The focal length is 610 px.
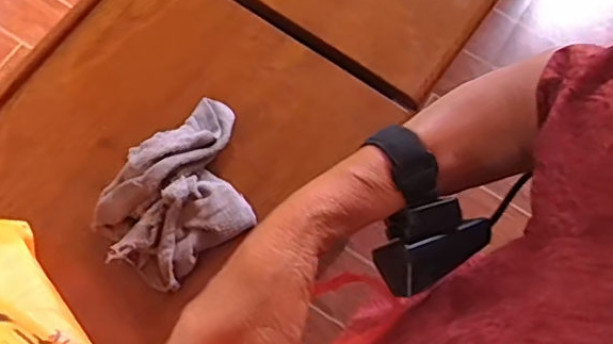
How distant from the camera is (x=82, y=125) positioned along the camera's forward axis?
66.5 cm

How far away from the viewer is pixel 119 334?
622mm

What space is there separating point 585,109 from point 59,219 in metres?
0.52

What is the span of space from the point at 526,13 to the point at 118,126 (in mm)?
950

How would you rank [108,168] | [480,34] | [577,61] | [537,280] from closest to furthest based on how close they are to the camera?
1. [537,280]
2. [577,61]
3. [108,168]
4. [480,34]

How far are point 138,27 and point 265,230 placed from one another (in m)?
0.44

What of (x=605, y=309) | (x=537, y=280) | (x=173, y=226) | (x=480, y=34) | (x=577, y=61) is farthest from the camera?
(x=480, y=34)

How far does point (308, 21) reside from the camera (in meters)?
0.69

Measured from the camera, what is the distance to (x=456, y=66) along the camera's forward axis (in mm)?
1296

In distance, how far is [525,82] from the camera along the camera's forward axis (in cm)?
35.6

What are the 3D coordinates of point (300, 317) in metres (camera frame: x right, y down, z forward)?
(-0.003, 0.075, 0.315)

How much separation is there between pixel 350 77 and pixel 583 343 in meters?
0.46

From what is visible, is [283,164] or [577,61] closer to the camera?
[577,61]

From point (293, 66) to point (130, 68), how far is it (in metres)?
0.18

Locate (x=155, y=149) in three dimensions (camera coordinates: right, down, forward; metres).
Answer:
(-0.149, -0.022, 0.603)

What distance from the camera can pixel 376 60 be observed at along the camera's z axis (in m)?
0.67

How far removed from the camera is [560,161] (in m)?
0.31

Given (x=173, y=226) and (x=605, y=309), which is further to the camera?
(x=173, y=226)

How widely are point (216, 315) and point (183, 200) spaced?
0.960 ft

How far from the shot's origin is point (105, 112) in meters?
0.67

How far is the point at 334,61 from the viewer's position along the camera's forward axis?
2.246 ft

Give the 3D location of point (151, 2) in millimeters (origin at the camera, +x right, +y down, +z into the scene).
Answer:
(-174, -191, 689)

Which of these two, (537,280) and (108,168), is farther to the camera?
(108,168)
